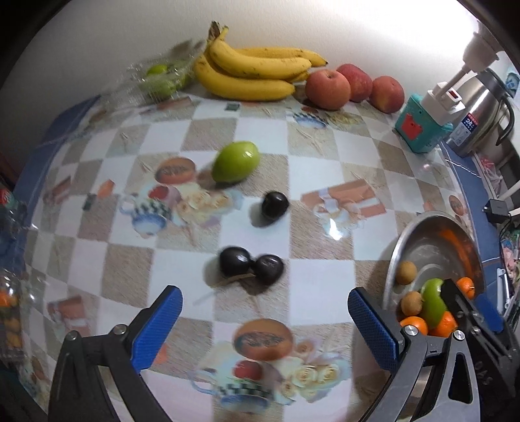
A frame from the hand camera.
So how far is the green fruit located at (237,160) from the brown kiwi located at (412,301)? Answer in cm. 22.8 centimeters
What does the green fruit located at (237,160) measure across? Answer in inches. 1.8 inches
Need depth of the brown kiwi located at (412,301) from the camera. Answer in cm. 15.2 centimeters
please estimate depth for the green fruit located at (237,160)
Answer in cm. 18.2 centimeters
